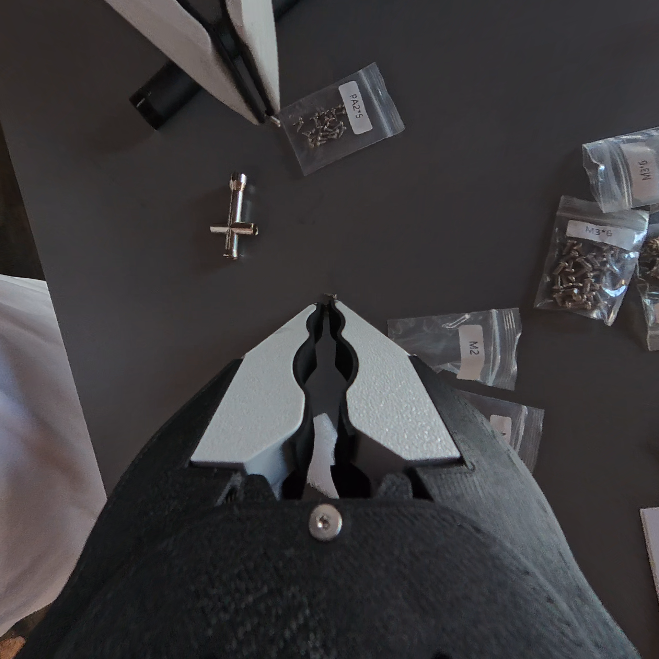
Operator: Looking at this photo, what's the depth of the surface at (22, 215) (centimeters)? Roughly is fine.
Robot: 137 cm.
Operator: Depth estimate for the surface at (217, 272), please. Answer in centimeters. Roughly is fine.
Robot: 16 cm.
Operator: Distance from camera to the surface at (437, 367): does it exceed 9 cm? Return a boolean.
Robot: True
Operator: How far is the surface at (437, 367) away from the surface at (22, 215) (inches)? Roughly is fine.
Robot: 82 in.
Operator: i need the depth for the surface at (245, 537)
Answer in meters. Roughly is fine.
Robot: 0.05 m.
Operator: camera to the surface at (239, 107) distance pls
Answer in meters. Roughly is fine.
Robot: 0.10 m.
